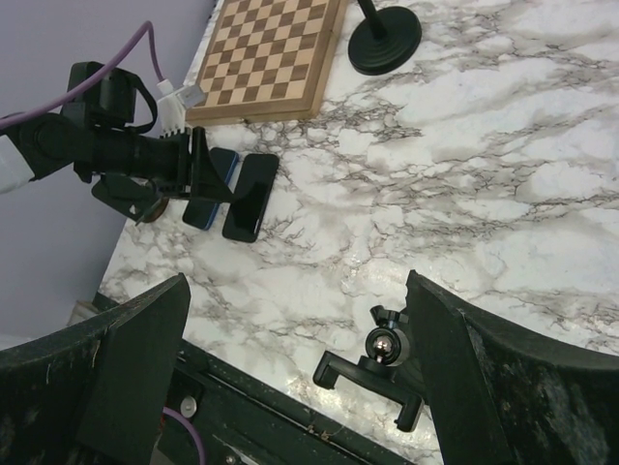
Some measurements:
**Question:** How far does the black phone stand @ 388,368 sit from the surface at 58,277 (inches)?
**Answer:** 27.8 inches

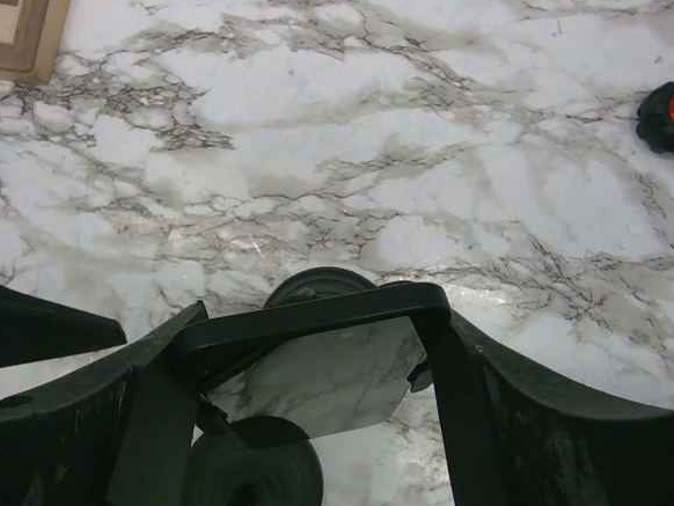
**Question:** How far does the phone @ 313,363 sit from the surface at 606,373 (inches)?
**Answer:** 12.4 inches

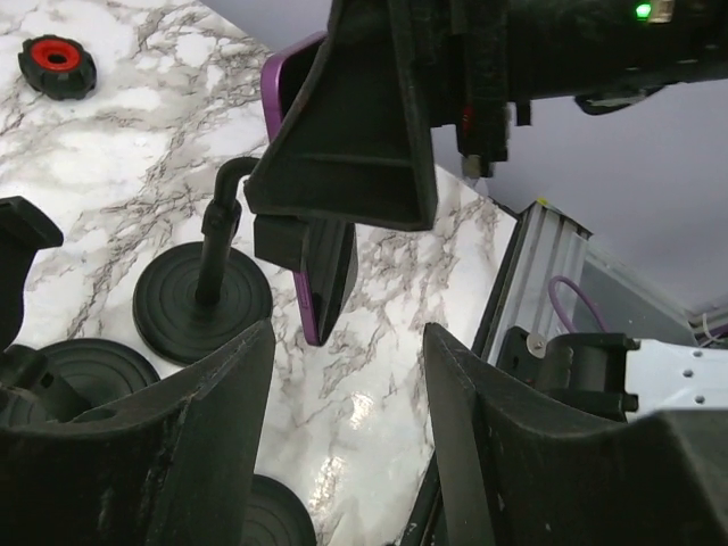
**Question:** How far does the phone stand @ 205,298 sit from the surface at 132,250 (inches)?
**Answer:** 3.3 inches

